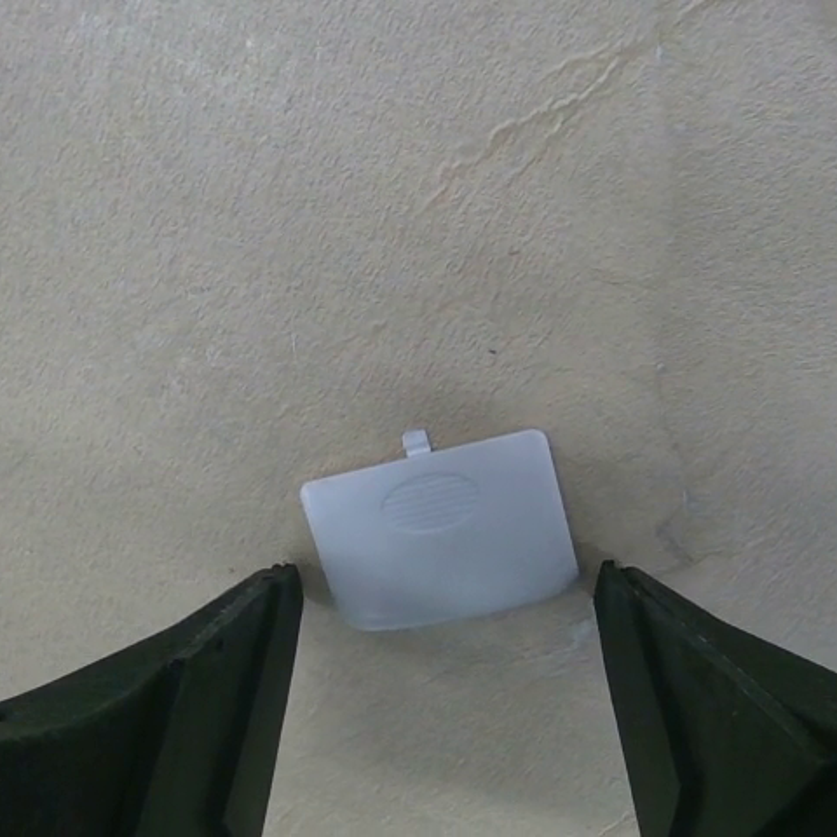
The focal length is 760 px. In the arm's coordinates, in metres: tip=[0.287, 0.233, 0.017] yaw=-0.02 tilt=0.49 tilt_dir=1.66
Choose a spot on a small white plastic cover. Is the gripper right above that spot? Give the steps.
Small white plastic cover: at (436, 523)
Spot straight below the gripper: (448, 562)
Offset right in the image ~ -0.002 m
Offset up in the image ~ 0.008 m
Image right, in the arm's axes = (cos(yaw), sin(yaw)) = (cos(-0.02), sin(-0.02)) = (1.000, -0.020)
Image up, in the arm's axes = (-sin(yaw), cos(yaw)) = (0.020, 1.000)
Move = offset right * image right + offset up * image up = -0.002 * (1.000, -0.020) + 0.008 * (0.020, 1.000) = (-0.002, 0.008) m
Target = tip + move = (0.287, 0.233) + (-0.002, 0.008) = (0.285, 0.241) m
Length of the move = sqrt((-0.002)**2 + 0.008**2) = 0.008 m
Lined up (within 0.02 m)? 0.008 < 0.02, so yes
